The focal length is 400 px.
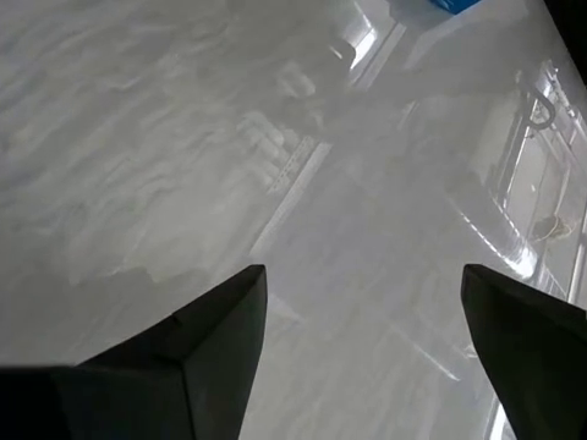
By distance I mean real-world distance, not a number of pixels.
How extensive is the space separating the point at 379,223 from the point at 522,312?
148mm

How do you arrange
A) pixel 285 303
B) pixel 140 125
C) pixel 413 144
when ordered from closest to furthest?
pixel 140 125, pixel 285 303, pixel 413 144

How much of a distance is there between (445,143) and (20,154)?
9.25 inches

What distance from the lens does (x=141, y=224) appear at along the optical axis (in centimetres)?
15.3

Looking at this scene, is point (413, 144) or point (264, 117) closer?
point (264, 117)

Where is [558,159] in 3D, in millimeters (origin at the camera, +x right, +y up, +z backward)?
(258, 59, -365)

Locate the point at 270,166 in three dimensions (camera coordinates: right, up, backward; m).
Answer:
(-0.010, 0.025, -0.186)

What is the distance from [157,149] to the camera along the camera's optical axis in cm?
15.8

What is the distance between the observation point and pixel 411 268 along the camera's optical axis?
23.3 cm

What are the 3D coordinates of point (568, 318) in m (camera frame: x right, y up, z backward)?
(0.050, -0.018, -0.068)

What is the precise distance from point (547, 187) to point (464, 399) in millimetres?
214

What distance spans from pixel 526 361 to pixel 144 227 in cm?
13.0

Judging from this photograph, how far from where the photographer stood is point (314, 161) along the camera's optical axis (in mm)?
201

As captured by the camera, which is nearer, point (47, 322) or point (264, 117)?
point (47, 322)

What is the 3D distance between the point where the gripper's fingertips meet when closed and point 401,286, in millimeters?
128

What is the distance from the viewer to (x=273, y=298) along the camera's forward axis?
18.0 centimetres

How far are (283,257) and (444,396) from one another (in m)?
0.14

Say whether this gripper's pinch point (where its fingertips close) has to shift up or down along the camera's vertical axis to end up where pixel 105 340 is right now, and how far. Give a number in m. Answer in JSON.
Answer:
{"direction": "down", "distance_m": 0.024}

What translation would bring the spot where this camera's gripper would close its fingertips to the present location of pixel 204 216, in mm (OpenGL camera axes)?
(-55, 19, -58)

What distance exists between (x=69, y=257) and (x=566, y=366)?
0.14 m

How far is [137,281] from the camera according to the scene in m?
0.15

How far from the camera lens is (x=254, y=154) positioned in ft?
0.60

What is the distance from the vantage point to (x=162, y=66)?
0.16m

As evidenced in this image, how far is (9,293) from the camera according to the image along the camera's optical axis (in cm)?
12.9

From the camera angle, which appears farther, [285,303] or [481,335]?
[285,303]

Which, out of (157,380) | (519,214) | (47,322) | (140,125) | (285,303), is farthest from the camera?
(519,214)

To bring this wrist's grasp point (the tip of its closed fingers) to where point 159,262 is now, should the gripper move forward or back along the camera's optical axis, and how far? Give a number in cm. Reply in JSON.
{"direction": "forward", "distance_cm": 4.7}
